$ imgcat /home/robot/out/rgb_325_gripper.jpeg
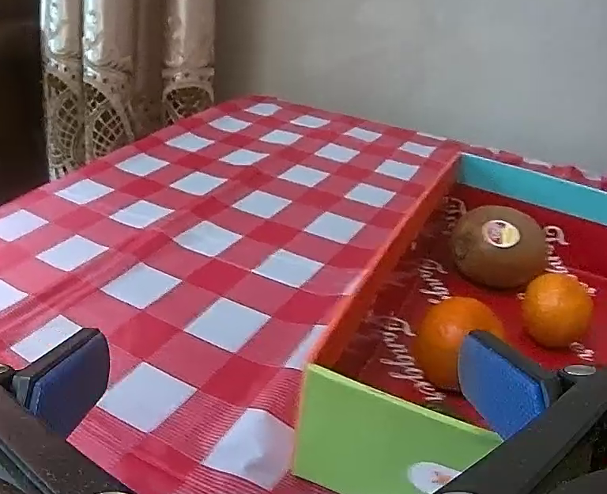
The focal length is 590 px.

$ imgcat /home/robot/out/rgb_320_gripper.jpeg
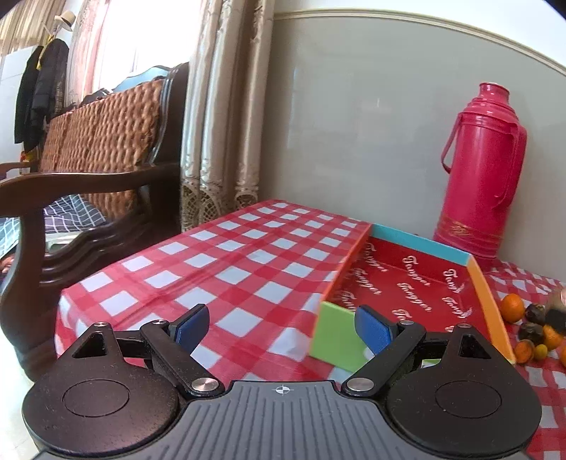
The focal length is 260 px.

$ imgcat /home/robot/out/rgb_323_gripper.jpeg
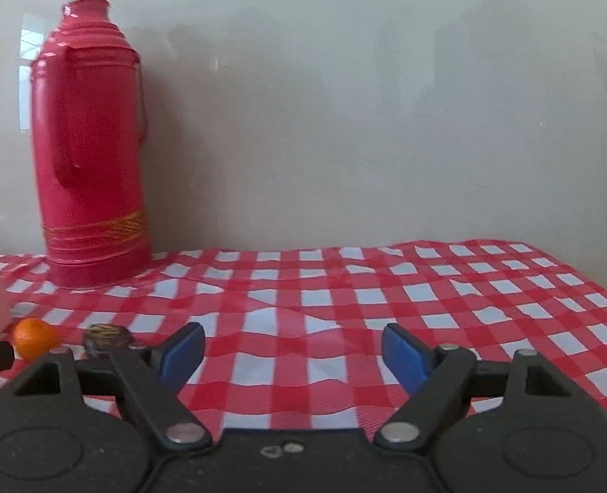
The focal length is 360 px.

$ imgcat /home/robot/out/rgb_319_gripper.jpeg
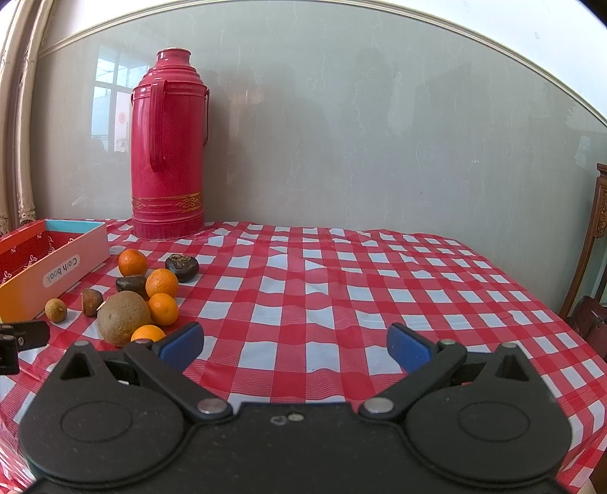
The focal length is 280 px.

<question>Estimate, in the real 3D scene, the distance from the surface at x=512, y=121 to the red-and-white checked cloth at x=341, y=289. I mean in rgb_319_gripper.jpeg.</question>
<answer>66.9 cm</answer>
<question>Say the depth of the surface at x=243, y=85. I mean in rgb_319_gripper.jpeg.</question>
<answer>52.3 cm</answer>
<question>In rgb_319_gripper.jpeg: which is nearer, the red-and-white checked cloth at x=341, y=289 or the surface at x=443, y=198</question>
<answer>the red-and-white checked cloth at x=341, y=289</answer>
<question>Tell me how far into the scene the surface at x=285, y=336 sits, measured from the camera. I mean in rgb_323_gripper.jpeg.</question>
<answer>30.4 cm</answer>
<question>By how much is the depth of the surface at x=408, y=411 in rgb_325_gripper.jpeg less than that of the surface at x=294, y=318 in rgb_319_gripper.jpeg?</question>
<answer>11.8 cm</answer>
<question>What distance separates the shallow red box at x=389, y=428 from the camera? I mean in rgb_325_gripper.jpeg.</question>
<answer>18.1 cm</answer>
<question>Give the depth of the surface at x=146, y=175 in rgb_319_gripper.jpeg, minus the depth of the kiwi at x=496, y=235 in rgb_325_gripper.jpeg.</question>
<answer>11.5 cm</answer>
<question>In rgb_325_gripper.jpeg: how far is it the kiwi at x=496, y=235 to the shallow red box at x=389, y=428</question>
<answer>17.6 cm</answer>
